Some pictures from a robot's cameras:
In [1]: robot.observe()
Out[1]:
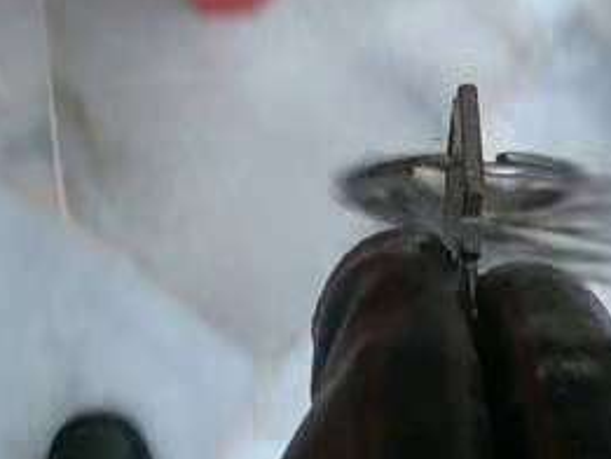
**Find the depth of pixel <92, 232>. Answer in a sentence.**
The picture puts pixel <92, 232> at a depth of 64.1 cm.

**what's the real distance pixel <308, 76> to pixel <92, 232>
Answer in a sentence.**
Pixel <308, 76> and pixel <92, 232> sit about 18.0 cm from each other.

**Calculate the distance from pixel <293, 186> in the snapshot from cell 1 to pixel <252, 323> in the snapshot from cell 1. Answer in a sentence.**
Pixel <293, 186> in the snapshot from cell 1 and pixel <252, 323> in the snapshot from cell 1 are 9.9 cm apart.

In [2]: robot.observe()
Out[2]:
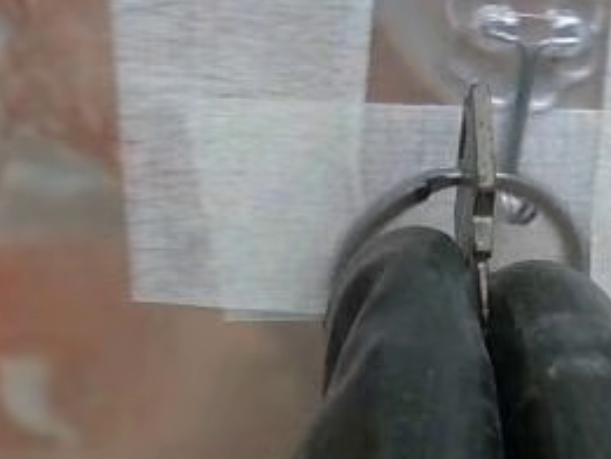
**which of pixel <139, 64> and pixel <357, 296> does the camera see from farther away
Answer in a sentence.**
Given pixel <139, 64> and pixel <357, 296>, the farther one from the lens is pixel <139, 64>.

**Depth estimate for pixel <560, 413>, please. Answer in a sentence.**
Pixel <560, 413> appears at a camera distance of 6.4 cm.

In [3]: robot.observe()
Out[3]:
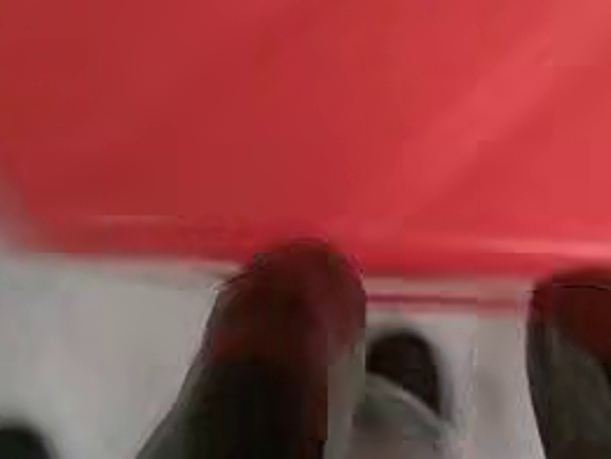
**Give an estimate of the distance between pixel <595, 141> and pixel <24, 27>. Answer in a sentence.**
The 3D distance between pixel <595, 141> and pixel <24, 27> comes to 12.4 cm.

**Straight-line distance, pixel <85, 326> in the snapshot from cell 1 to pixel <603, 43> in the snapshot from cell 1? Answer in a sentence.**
Taking depth into account, pixel <85, 326> in the snapshot from cell 1 and pixel <603, 43> in the snapshot from cell 1 are 41.7 cm apart.

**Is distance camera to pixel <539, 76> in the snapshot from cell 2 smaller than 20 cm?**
yes

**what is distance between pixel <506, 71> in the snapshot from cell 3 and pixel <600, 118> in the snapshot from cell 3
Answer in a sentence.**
The distance from pixel <506, 71> in the snapshot from cell 3 to pixel <600, 118> in the snapshot from cell 3 is 2.2 cm.

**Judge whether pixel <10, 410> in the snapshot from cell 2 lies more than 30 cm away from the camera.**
no

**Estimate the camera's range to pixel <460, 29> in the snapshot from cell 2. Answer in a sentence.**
Pixel <460, 29> in the snapshot from cell 2 has a depth from the camera of 12.8 cm.

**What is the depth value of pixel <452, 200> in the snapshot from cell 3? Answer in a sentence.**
The depth at pixel <452, 200> in the snapshot from cell 3 is 19.5 cm.

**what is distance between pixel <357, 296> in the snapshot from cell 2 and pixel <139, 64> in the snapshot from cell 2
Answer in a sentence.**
The distance from pixel <357, 296> in the snapshot from cell 2 to pixel <139, 64> in the snapshot from cell 2 is 5.2 cm.

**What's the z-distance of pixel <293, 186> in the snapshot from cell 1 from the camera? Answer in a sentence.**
From the lens, pixel <293, 186> in the snapshot from cell 1 is about 65.3 cm away.

